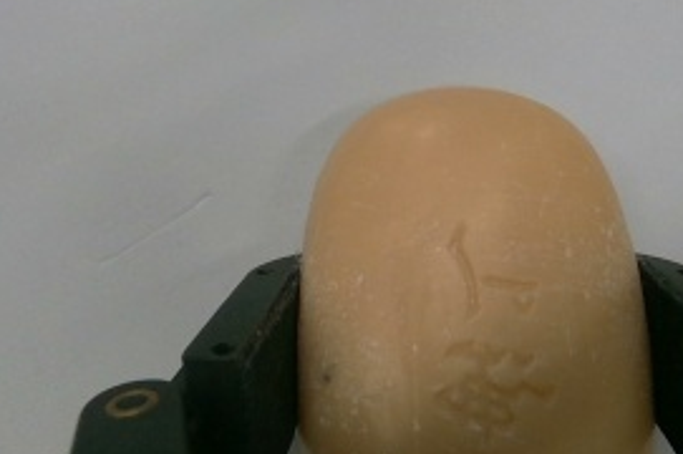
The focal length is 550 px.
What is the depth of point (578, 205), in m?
0.080
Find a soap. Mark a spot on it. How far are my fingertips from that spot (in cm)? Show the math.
Where the fingertips would meet: pixel (457, 298), depth ≈ 11.4 cm
Soap: pixel (475, 374), depth ≈ 6.9 cm
Forward = object depth − fingertip depth = 6.9 − 11.4 = -4.5 cm
Right of the fingertips ≈ -0.2 cm
Down from the fingertips ≈ 0.7 cm
Straight-line distance = √(forward² + right² + down²) = √((-4.5)² + (-0.2)² + 0.7²) = 4.6 cm
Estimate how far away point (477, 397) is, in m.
0.069
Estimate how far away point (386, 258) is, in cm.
7.5
